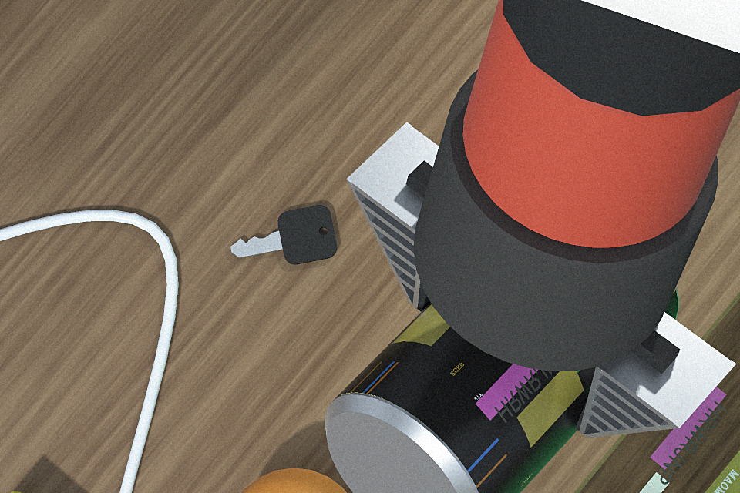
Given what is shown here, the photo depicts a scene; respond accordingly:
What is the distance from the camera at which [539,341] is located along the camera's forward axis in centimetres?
83.4

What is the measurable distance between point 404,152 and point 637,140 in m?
0.15

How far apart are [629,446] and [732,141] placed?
2.722 feet

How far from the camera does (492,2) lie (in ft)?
4.10

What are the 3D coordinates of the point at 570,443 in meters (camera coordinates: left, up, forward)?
(-0.091, -0.089, 1.226)

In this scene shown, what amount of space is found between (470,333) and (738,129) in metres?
0.43

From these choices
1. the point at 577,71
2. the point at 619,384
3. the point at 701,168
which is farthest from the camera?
the point at 619,384

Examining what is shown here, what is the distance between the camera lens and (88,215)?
48.54 inches

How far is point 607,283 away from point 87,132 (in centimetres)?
48.3

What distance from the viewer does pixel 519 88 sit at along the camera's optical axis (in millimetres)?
762

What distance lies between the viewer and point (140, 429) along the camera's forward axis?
122.2cm

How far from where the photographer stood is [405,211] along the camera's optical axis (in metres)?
0.88

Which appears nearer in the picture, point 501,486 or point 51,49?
point 501,486

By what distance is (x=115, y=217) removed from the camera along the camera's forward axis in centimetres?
123.3

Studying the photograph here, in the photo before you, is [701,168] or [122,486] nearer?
[701,168]

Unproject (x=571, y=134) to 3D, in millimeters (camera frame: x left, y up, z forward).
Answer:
(-56, 31, 759)

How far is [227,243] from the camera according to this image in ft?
4.06

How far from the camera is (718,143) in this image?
78.5cm

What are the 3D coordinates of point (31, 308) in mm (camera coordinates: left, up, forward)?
(153, -28, 1234)

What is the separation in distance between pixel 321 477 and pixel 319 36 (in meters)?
0.21

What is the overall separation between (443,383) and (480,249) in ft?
0.26

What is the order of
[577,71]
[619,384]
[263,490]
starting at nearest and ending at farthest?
[577,71]
[619,384]
[263,490]
